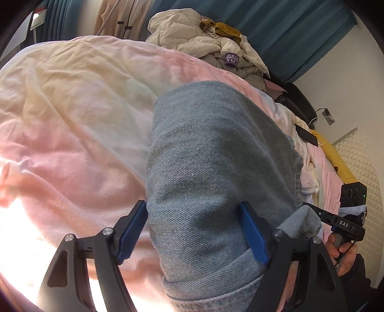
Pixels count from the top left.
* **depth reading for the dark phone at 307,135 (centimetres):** 53.0
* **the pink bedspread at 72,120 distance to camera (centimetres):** 12.9
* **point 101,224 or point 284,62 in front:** point 101,224
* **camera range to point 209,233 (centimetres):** 8.3
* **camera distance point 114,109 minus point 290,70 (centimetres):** -101.1
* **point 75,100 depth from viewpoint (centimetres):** 13.6
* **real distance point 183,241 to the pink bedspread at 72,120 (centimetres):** 17.8
